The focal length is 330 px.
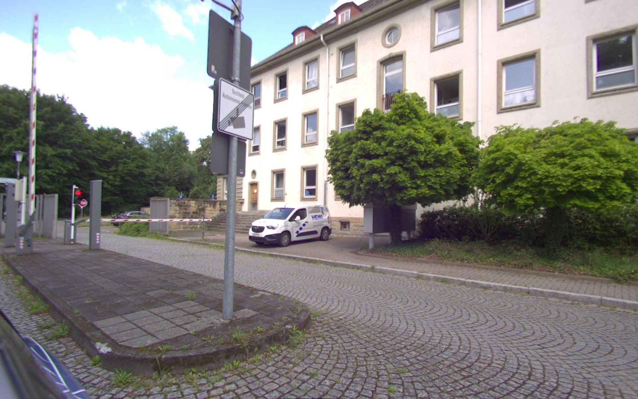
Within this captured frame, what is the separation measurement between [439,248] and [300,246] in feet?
19.7

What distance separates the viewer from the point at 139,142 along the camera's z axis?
258 feet

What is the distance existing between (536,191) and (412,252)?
4210mm

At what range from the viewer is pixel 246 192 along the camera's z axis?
26.0m

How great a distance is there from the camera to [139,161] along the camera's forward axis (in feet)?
211

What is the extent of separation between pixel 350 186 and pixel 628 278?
24.7ft

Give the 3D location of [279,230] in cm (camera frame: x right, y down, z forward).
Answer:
(-144, 131, 1402)

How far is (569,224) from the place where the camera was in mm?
8813

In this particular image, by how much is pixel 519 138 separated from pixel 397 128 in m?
3.43

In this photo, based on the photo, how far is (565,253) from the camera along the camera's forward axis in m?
8.92

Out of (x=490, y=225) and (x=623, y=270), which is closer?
(x=623, y=270)

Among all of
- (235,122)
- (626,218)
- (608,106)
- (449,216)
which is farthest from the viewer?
(449,216)

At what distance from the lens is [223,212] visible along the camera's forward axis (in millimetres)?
25105

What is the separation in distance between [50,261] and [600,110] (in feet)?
57.9

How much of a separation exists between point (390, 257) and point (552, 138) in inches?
221

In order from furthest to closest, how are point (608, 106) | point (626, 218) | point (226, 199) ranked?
point (226, 199)
point (608, 106)
point (626, 218)

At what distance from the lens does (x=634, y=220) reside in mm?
9973

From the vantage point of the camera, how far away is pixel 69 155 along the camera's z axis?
51.3 meters

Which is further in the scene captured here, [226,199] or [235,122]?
[226,199]

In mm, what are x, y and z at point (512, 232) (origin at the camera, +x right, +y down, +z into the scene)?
(7367, 1246, 12299)

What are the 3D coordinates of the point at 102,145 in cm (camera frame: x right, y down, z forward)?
(-3783, -915, 5934)

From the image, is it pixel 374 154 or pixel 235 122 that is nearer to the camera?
pixel 235 122

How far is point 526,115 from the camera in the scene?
13293 millimetres
